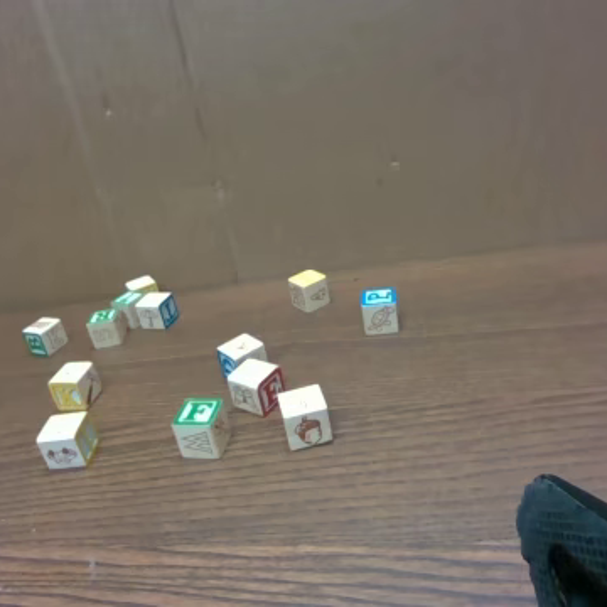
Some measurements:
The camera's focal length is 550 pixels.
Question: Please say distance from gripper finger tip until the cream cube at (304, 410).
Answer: About 27.8 cm

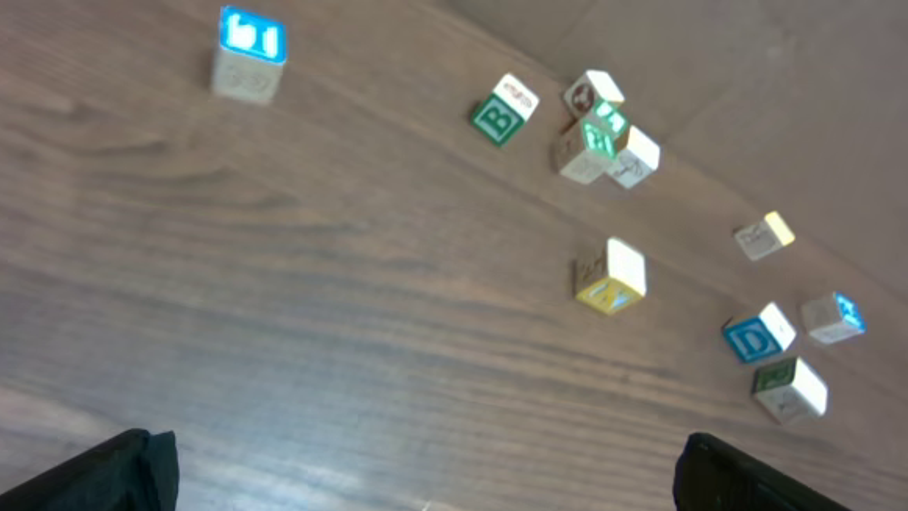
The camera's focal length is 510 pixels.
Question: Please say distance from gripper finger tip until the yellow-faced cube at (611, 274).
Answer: About 24.2 cm

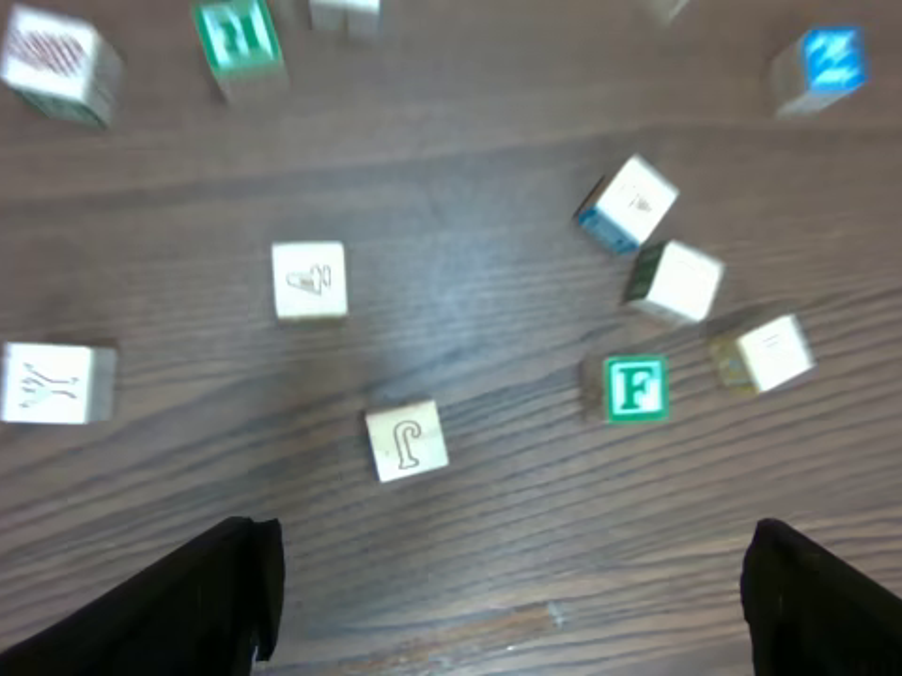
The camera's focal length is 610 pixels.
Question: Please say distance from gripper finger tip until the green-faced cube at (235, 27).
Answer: About 25.1 cm

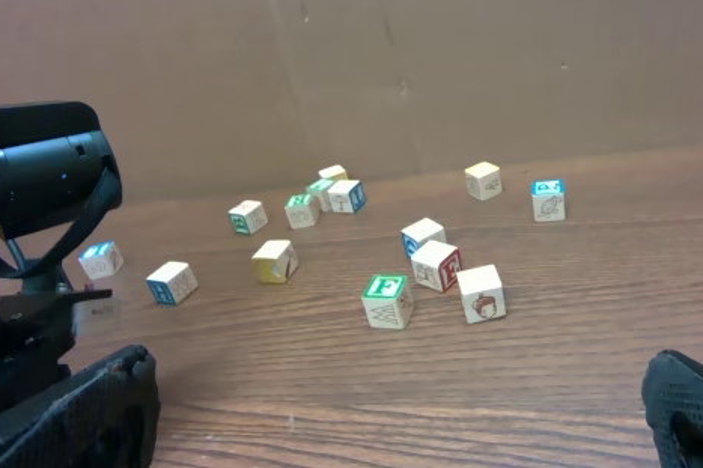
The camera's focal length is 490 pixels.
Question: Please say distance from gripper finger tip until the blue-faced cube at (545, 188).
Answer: About 40.8 cm

